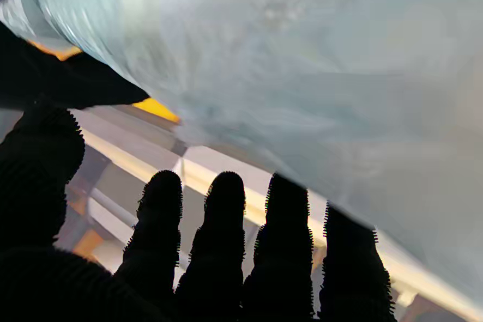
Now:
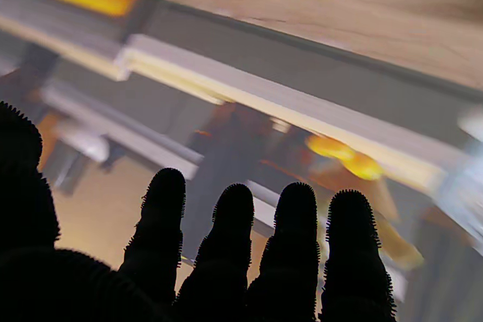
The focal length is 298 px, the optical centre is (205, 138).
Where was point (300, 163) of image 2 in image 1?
out of view
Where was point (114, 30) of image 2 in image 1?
[167, 136]
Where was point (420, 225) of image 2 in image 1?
out of view
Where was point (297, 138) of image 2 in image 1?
out of view
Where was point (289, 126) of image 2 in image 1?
[420, 299]
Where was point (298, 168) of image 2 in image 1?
out of view
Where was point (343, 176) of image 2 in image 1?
out of view
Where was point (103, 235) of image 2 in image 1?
out of view
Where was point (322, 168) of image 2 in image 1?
out of view
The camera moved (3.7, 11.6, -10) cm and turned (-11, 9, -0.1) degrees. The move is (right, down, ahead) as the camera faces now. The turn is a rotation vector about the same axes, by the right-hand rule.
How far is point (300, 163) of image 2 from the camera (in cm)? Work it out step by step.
Same point in image 1: out of view, so can't triangulate
Depth by eye ≈ 42.6 cm
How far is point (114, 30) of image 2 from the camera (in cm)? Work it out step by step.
Same point in image 1: (167, 136)
Lens distortion: small
Without the rotation = (167, 136) rotated by (11, -9, 0.1) degrees = (117, 77)
Parallax in y = 77 - 30 = 47 px
Pixels from centre = 77 - 138 = -61 px
Depth = (focal length * move down - pixels from centre * move ahead) / parallax = (298 * 11.6 - (-61) * (-10)) / 47 = (3456.8 - 610) / 47 = 2846.8 / 47 = 60.6 cm
